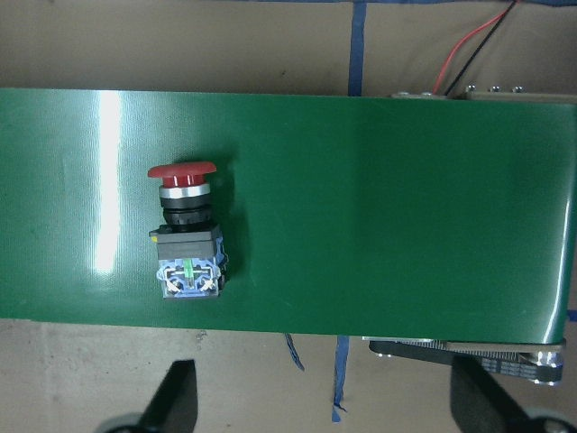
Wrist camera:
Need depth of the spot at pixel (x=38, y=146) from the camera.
25.9 cm
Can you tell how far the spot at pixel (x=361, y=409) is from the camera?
35.5 cm
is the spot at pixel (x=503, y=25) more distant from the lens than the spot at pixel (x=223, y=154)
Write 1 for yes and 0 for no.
1
